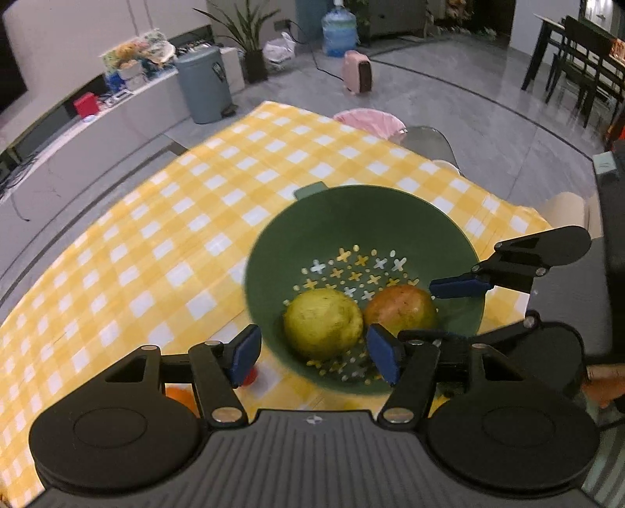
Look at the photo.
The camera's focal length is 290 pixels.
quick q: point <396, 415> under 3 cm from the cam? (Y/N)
N
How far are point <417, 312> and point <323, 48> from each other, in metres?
2.660 m
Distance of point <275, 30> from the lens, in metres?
1.728 m
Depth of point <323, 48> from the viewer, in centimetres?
206.5 cm
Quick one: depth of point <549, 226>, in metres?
0.326 m
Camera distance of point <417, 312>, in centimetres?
22.8 cm
